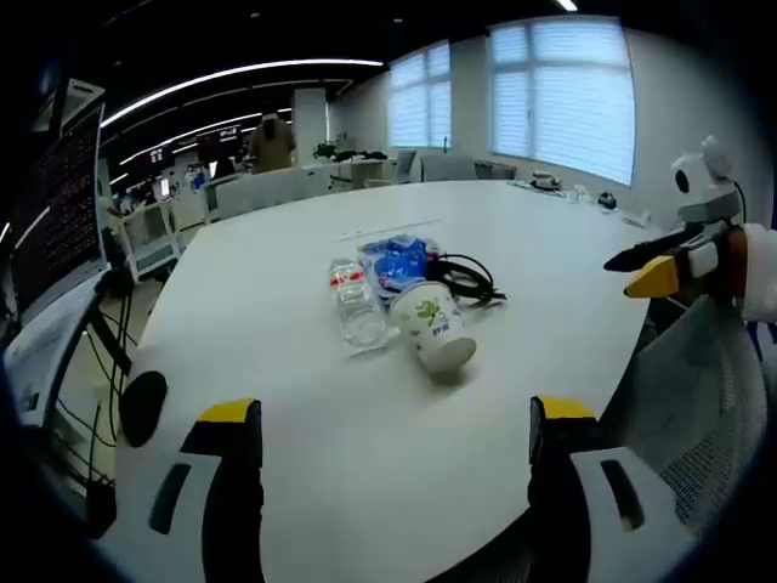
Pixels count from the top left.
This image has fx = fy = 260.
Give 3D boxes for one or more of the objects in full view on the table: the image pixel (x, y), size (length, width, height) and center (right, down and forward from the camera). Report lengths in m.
white paper cup: [427, 316], [0.080, 0.059, 0.062], [0.042, 0.045, 0.254] m

